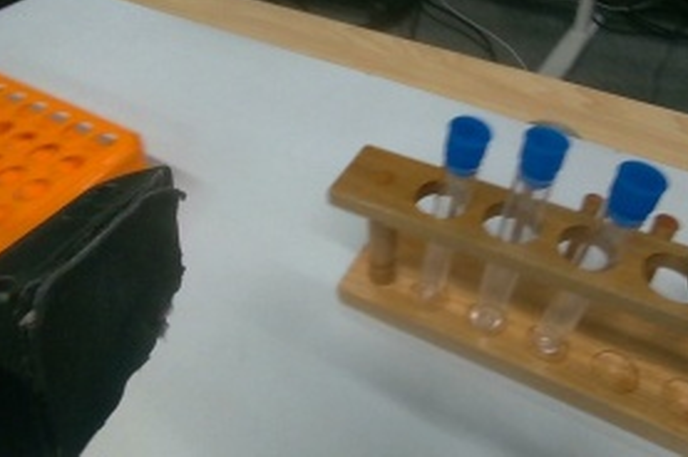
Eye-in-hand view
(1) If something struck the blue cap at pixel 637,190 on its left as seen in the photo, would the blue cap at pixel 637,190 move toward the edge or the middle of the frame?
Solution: The edge.
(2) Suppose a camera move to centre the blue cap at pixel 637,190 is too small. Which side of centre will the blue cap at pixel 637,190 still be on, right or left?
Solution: Right.
